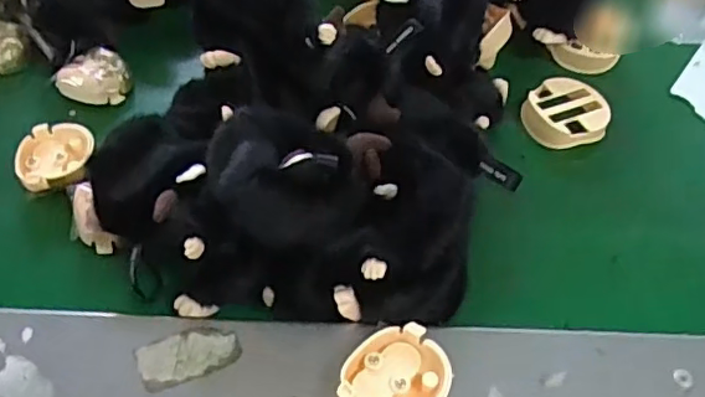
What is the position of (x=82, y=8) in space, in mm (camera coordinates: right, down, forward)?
(-194, -137, 495)

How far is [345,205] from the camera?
0.360 m

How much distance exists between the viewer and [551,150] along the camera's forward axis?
0.469m

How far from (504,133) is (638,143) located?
0.306ft

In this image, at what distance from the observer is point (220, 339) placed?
34.6 centimetres

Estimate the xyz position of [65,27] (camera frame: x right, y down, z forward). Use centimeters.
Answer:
(-19.9, -11.8, 47.8)

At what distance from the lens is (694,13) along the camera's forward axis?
57.1cm

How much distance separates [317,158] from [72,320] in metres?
0.147

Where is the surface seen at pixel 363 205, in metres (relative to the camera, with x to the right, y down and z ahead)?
(0.006, 0.004, 0.367)

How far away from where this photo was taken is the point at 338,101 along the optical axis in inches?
16.32

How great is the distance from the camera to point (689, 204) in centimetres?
44.3

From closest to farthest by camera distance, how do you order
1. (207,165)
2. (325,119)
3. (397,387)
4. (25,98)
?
(397,387), (207,165), (325,119), (25,98)

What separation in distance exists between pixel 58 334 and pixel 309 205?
14.1 centimetres

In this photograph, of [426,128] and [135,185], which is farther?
[426,128]

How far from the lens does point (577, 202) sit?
1.449ft

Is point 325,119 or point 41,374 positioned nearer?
point 41,374

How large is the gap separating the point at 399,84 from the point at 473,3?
0.257 feet

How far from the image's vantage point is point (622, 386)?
1.117 ft

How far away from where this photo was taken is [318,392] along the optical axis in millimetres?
331

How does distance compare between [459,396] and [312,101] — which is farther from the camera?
[312,101]

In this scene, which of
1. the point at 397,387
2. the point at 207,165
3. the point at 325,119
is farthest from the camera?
the point at 325,119

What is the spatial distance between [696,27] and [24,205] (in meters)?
0.524

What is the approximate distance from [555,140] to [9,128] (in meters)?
0.364
